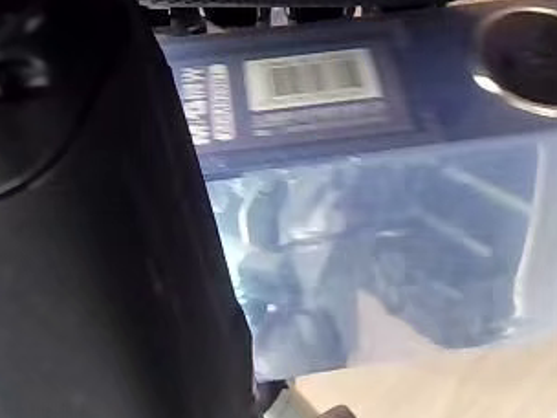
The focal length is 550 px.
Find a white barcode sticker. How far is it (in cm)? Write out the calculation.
Pixel: (332, 76)
Opposite edges: (246, 87), (377, 72)
Span in pixels = sqrt((377 - 246)**2 + (87 - 72)**2) = 132 px
Actual span ~ 2.6 cm
Depth = focal length * actual span / span in pixels = 550 * 2.6 / 132 = 10.8 cm
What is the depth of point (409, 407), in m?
0.589
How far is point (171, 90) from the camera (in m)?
0.064
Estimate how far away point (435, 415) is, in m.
0.590
